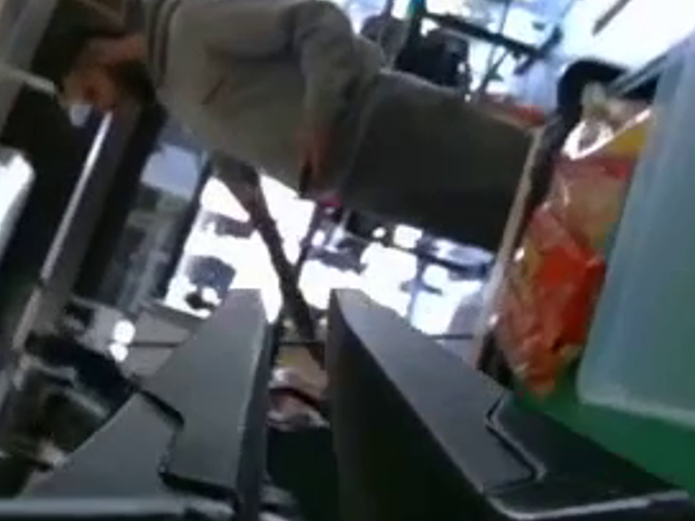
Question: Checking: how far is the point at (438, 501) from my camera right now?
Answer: That's 7.2 centimetres.

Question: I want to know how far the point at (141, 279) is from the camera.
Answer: About 429.5 centimetres from the camera.

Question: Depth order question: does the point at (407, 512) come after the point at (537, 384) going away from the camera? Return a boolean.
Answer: false

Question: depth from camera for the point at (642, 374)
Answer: 46.2 centimetres or so.

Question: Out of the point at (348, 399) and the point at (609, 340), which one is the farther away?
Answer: The point at (609, 340) is deeper.

